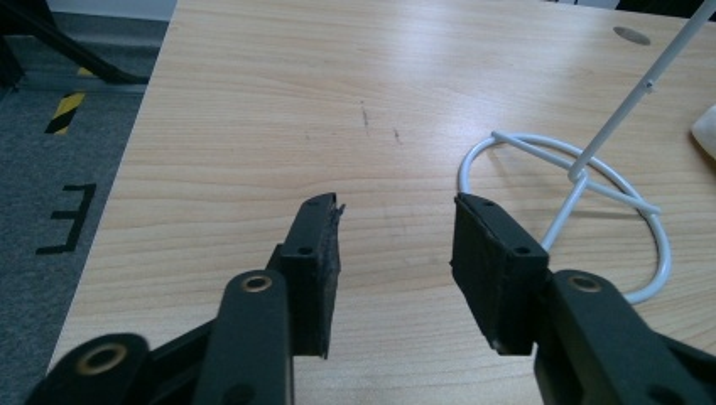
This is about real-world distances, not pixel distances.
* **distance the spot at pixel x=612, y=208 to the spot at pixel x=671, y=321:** 79mm
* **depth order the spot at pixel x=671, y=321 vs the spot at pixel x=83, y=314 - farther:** the spot at pixel x=671, y=321
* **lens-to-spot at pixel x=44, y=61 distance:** 1160mm
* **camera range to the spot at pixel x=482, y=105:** 304mm
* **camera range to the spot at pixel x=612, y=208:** 248mm
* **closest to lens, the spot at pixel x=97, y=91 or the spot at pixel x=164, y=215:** the spot at pixel x=164, y=215
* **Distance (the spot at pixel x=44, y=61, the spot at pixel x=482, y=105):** 1444mm
